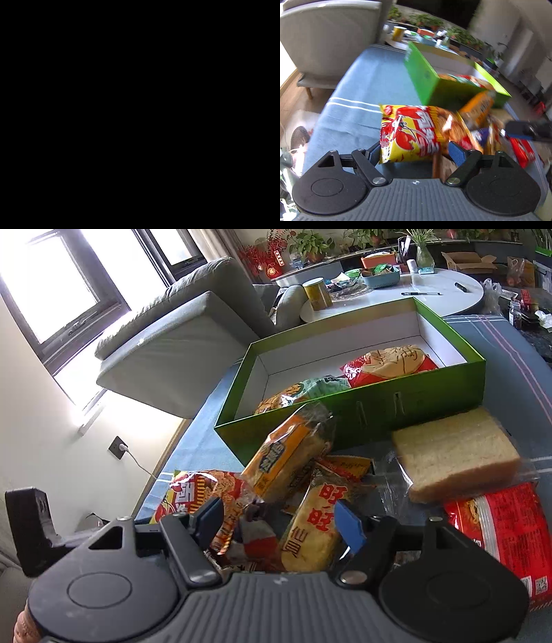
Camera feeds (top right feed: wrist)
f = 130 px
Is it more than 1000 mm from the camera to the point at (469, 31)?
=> Yes.
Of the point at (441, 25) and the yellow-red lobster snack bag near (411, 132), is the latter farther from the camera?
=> No.
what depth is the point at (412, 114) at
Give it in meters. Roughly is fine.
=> The depth is 0.15 m.
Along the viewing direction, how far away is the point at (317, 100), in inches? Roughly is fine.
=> The depth is 29 in.
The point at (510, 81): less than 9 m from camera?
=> Yes.
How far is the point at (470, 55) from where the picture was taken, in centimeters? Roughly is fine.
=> 248 cm from the camera.
